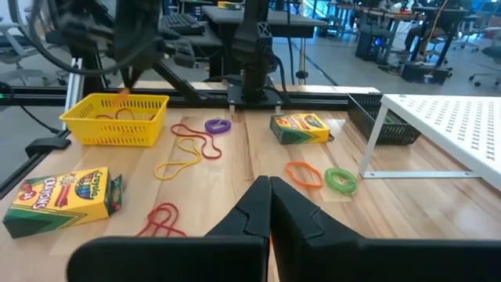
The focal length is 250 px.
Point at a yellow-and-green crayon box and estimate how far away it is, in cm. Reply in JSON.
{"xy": [298, 128], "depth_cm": 47.5}
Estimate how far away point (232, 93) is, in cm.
61.4
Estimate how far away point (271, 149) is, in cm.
46.2
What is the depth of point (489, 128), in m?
0.269
